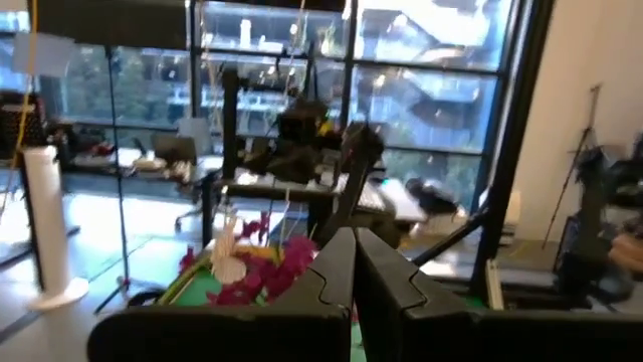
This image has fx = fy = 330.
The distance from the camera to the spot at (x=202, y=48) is 3.16m.
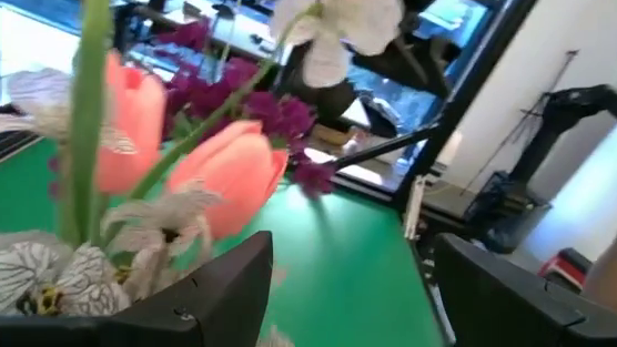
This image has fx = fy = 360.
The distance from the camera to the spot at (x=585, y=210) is 2.66m.
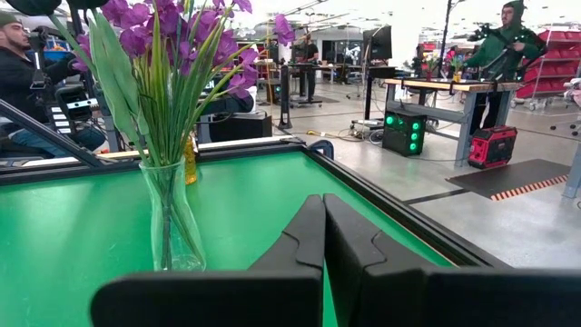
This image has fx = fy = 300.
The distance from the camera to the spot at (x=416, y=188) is 2.52m.
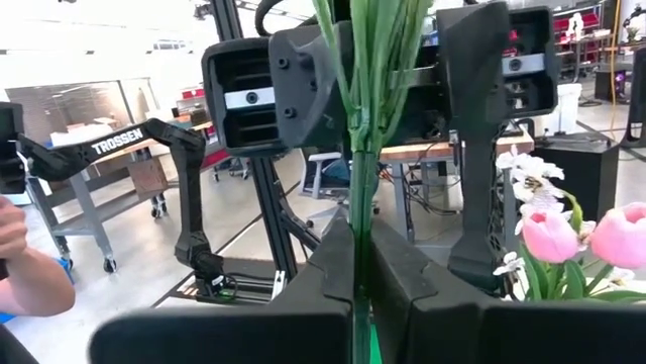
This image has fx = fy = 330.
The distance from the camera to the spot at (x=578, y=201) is 2.14m.
